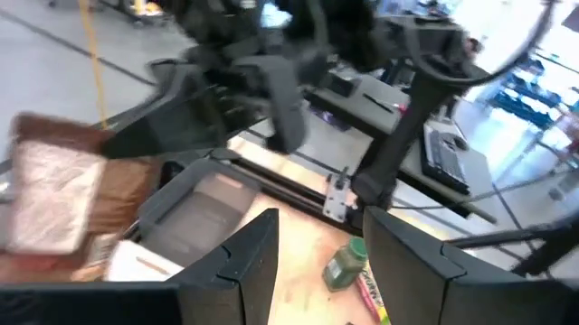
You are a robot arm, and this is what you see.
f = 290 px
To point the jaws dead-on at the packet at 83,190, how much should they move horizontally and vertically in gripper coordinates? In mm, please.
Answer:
140 millimeters left; 21 millimeters down.
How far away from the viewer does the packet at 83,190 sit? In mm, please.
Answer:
181 millimeters.
